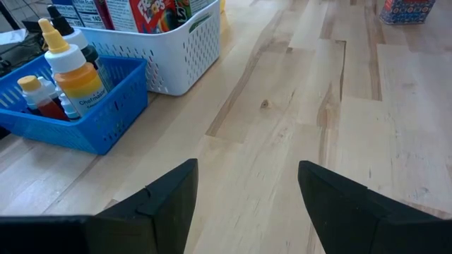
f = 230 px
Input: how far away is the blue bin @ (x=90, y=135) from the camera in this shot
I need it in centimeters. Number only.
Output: 20.6
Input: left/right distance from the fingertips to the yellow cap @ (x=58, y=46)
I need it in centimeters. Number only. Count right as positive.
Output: -15.2
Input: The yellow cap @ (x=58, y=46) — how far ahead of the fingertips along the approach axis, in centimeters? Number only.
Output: 10.5
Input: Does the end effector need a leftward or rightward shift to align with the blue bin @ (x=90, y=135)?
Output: left
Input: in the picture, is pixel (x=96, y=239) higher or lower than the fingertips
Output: lower
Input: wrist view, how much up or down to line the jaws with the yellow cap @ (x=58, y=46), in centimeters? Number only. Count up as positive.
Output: +5.6
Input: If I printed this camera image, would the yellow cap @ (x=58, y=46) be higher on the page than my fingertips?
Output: yes
